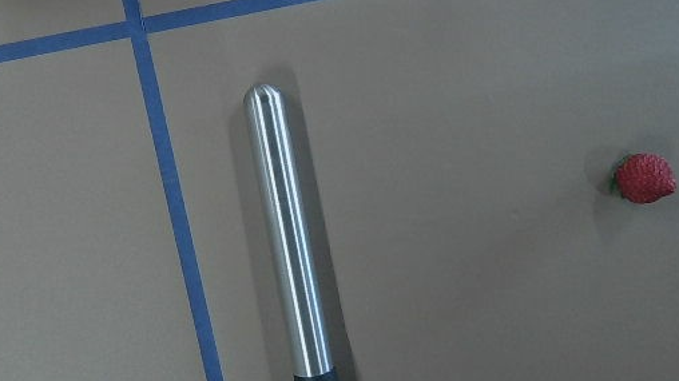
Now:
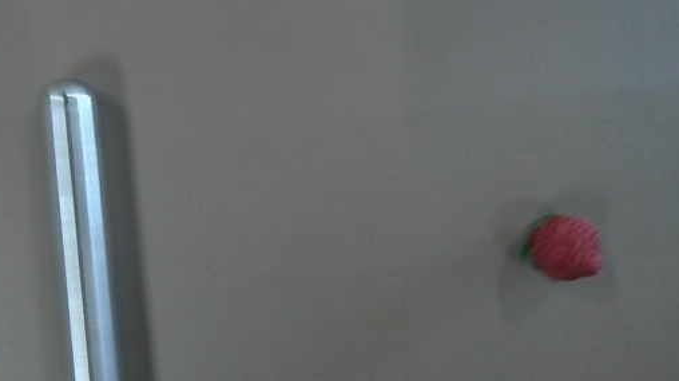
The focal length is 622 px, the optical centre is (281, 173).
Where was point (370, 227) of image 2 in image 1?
[491, 177]
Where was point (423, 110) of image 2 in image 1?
[522, 83]
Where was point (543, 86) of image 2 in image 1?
[611, 56]
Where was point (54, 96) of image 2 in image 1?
[257, 95]
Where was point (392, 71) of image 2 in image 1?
[496, 55]
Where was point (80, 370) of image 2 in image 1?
[288, 303]
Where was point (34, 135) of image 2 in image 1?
[234, 129]
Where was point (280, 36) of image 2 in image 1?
[410, 37]
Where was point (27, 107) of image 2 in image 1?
[227, 108]
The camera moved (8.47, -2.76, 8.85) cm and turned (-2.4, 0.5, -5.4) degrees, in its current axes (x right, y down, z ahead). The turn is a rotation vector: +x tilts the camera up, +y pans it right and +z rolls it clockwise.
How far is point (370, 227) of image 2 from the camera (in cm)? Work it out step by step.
Match in image 1: (491, 177)
Lens distortion: small
Corrected for the turn = (491, 177) rotated by (2.4, -0.5, 5.4) degrees = (485, 170)
Disparity in x = 485 - 370 = 115 px
Pixels from centre = 485 - 281 = 204 px
Depth = (focal length * move right - pixels from centre * move ahead) / disparity = (622 * 8.47 - 204 * 8.85) / 115 = (5268.34 - 1805.4) / 115 = 3462.94 / 115 = 30.1 cm
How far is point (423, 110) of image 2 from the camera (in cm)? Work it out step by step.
Match in image 1: (522, 83)
Lens distortion: small
Corrected for the turn = (522, 83) rotated by (2.4, -0.5, 5.4) degrees = (526, 80)
Disparity in x = 526 - 423 = 103 px
Pixels from centre = 526 - 281 = 245 px
Depth = (focal length * move right - pixels from centre * move ahead) / disparity = (622 * 8.47 - 245 * 8.85) / 103 = (5268.34 - 2168.25) / 103 = 3100.09 / 103 = 30.1 cm
